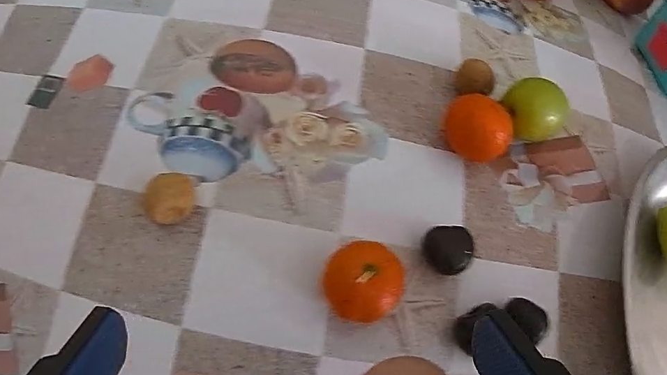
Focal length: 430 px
Q1. If the orange at column 364, row 280 and the kiwi traded places, would the kiwi then be on the right or left of the orange at column 364, row 280 in the photo?
A1. Right

Q2. If the column index for the kiwi were accidentally copied from the orange at column 364, row 280, would it be too large or too small, with columns numbered left to right?
A2. Too large

Q3. In image coordinates where y increases downward, which object has the smaller y value: the orange at column 364, row 280 or the kiwi?
A3. The kiwi

